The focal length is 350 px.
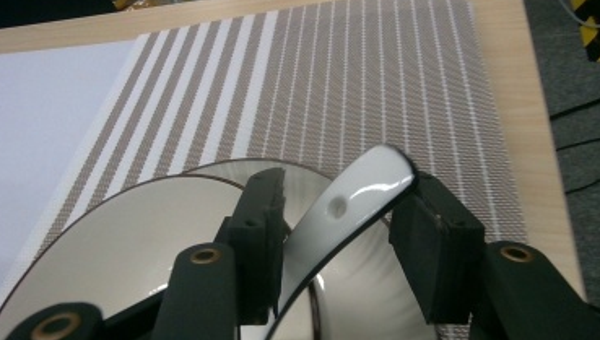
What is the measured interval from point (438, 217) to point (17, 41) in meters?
0.566

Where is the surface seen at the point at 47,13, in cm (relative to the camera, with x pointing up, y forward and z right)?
(52.4, 119.4, -84.4)

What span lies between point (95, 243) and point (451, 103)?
0.199 metres

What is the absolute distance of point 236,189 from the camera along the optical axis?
0.123m

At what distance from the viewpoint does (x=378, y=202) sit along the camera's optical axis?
0.080 m

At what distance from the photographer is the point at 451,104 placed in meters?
0.212

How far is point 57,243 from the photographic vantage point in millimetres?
133

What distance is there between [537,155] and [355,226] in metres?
0.175

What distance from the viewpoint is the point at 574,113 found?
0.881m

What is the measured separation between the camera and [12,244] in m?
0.244

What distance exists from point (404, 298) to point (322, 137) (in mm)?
115

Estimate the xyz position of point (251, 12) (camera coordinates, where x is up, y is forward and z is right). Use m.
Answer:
(0.152, 0.341, -0.047)

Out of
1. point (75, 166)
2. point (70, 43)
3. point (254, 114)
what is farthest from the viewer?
point (70, 43)

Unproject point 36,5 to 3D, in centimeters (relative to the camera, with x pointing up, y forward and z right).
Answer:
(53.3, 115.5, -85.3)

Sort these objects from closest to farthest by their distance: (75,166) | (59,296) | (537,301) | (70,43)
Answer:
1. (537,301)
2. (59,296)
3. (75,166)
4. (70,43)

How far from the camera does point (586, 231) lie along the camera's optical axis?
72.5cm

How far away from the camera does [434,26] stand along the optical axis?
0.254m

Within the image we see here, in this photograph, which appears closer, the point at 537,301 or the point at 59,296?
the point at 537,301

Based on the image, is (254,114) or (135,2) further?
(135,2)

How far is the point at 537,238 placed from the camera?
17.6 cm

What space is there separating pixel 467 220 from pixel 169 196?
10.7 cm

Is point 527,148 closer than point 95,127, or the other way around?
point 527,148

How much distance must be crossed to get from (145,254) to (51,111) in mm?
257
